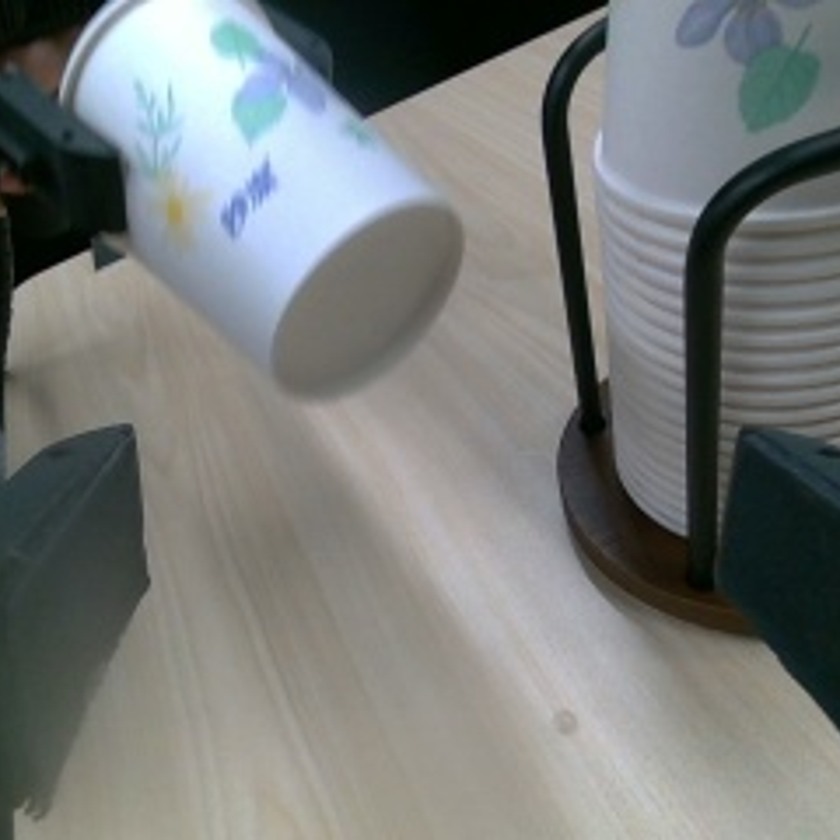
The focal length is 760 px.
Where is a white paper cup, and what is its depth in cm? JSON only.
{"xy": [295, 232], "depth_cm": 14.4}
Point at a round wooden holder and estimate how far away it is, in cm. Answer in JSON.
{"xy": [628, 547], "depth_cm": 20.8}
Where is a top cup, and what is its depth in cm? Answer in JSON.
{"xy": [736, 75], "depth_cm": 12.5}
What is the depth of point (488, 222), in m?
0.370
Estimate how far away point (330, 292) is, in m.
0.152
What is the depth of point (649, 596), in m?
0.203
